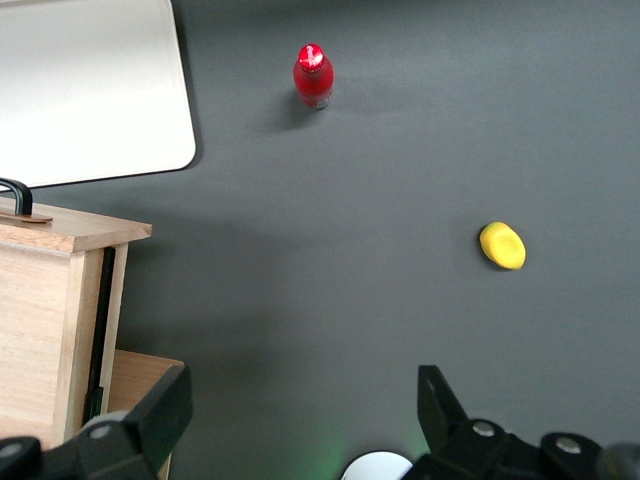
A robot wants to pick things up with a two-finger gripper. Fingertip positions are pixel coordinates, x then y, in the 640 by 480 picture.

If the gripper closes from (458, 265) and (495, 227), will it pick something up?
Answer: No

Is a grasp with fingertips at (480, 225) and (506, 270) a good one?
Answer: Yes

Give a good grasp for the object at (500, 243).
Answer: [[479, 259], [516, 229]]

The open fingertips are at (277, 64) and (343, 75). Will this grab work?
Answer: Yes

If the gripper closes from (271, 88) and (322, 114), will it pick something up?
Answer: No

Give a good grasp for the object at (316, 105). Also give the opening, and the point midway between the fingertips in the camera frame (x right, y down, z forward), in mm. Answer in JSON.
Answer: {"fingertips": [[287, 71], [336, 69]], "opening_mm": 57, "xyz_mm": [-15, -198, 447]}

